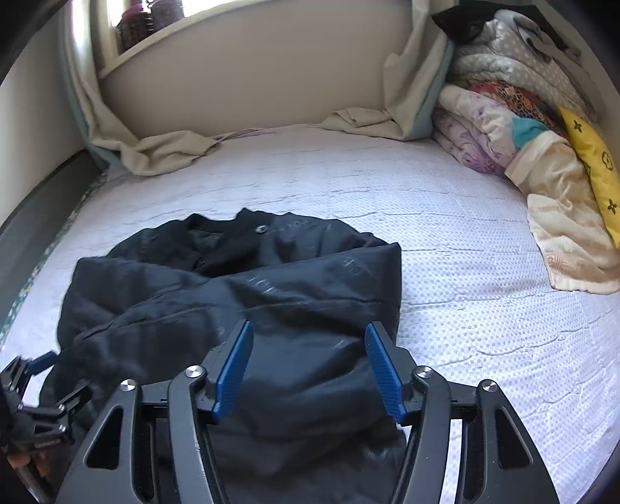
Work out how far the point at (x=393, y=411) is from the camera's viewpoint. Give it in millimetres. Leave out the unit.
69
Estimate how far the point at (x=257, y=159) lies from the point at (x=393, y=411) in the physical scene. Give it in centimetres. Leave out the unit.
60.3
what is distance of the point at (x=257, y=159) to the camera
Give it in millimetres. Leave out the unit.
556
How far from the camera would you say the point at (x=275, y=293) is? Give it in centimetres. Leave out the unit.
18.3
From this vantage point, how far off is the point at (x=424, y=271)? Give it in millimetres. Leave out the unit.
259
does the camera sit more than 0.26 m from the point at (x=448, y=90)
yes
